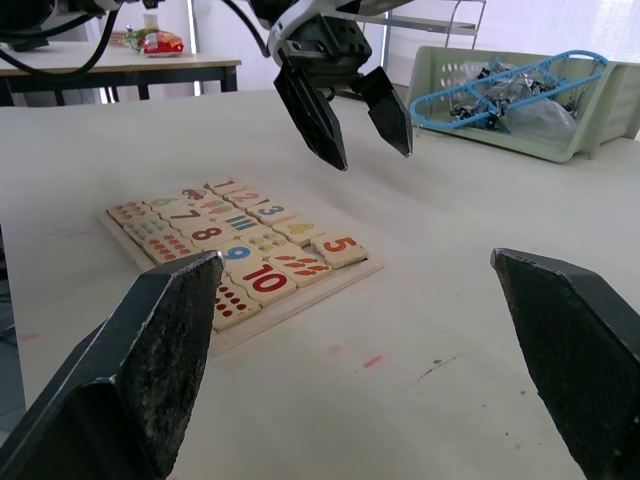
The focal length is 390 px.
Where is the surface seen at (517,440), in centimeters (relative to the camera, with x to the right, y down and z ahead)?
(7.9, 8.1, 15.3)

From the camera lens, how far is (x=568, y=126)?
0.51 meters

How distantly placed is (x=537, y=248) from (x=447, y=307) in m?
0.11

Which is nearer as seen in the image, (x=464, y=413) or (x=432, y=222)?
(x=464, y=413)

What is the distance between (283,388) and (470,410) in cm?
8.1

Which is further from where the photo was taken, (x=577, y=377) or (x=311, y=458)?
(x=311, y=458)

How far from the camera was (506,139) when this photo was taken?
0.50m

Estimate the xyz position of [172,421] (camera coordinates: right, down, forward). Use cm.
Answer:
(-2.7, 3.4, 7.1)

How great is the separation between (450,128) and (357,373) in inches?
17.09

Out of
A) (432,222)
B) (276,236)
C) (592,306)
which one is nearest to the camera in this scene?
(592,306)

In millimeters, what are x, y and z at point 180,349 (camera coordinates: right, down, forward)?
(-27, 22, 76)

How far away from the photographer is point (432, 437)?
15.4 centimetres

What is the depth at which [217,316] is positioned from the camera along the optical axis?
0.21m

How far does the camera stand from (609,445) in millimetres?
63

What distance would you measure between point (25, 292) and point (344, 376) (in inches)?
7.63

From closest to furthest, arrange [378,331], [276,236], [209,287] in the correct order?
1. [209,287]
2. [378,331]
3. [276,236]

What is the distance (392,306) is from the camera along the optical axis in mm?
226

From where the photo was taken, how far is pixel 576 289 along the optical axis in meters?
0.07

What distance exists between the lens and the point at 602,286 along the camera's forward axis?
0.07m

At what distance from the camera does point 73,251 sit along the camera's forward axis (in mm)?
269

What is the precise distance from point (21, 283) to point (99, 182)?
0.17 metres

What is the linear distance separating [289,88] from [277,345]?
0.17 metres
